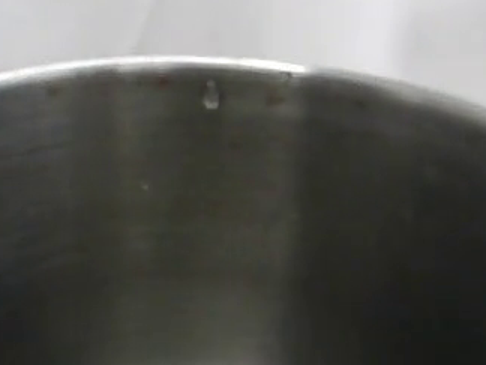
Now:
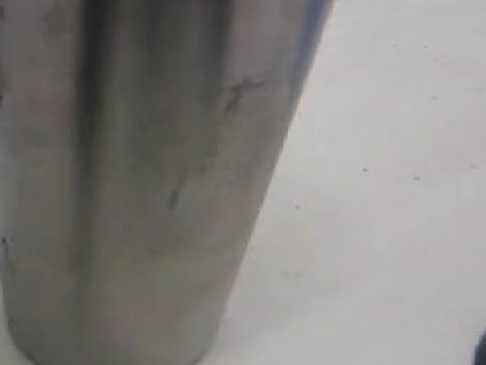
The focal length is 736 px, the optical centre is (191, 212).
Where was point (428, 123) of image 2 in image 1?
out of view
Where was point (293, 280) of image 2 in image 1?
out of view
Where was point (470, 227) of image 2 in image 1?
out of view
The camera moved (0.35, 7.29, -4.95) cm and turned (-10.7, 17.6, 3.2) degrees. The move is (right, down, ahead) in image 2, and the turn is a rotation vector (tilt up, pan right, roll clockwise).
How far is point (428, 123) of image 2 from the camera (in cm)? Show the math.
Same point in image 1: out of view, so can't triangulate
Depth: about 33.2 cm
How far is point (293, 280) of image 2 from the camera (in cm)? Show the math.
Same point in image 1: out of view, so can't triangulate
Depth: about 23.8 cm
